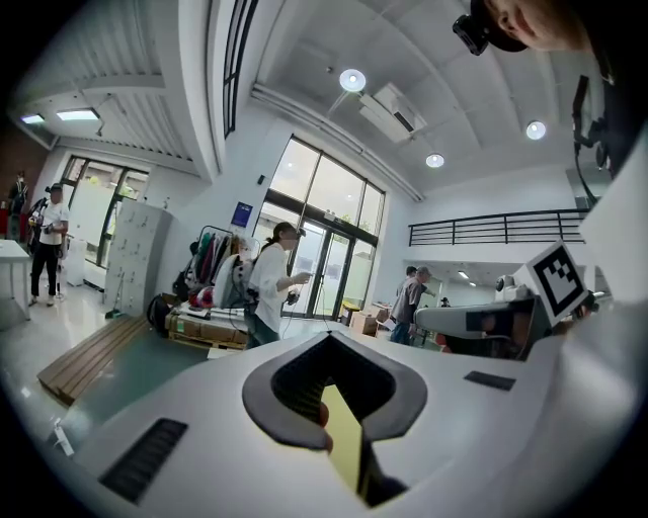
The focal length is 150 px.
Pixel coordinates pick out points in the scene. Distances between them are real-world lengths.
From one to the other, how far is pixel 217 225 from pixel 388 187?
5.00m

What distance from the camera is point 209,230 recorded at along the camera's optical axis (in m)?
2.19

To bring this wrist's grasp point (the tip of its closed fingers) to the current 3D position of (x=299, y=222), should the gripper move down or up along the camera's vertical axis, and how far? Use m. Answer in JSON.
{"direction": "up", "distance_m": 0.896}

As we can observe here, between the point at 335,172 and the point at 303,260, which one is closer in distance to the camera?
the point at 303,260

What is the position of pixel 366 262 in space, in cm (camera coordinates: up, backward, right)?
(-14.0, -455.4, 122.7)

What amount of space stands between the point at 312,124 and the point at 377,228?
3.51m

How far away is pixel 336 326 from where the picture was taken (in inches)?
139.24

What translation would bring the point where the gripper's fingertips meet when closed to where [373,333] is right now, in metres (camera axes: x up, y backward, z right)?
(-1.679, -3.114, 1.081)

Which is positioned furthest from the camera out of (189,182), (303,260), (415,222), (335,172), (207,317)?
(415,222)

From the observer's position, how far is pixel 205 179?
2230 mm

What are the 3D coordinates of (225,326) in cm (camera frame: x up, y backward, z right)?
(-81.2, -154.2, -118.7)

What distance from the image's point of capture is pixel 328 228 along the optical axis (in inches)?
153.36

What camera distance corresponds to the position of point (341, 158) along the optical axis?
12.957 feet

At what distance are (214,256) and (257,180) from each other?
5.761 ft

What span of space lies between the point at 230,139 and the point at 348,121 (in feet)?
10.45

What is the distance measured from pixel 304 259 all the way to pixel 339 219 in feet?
4.78

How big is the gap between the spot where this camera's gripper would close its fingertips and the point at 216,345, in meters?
2.08

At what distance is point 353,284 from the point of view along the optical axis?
4315 millimetres

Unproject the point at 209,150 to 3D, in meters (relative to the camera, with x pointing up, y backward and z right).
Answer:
(1.555, -1.618, -1.674)

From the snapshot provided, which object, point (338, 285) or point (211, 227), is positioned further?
point (338, 285)

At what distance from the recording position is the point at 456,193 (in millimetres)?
3979

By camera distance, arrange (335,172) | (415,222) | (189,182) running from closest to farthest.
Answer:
(189,182) < (335,172) < (415,222)

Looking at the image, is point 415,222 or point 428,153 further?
point 415,222

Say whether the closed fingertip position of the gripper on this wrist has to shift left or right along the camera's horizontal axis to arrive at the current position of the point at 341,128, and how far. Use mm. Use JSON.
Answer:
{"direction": "right", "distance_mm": 397}

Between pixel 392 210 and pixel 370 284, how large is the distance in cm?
256.5

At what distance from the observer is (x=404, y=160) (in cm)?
439.3

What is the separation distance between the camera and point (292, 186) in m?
3.42
